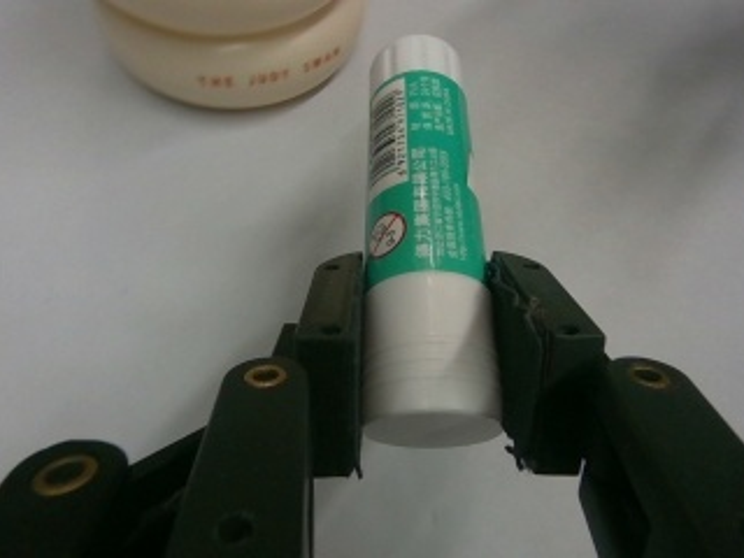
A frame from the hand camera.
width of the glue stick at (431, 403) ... 0.021 metres.
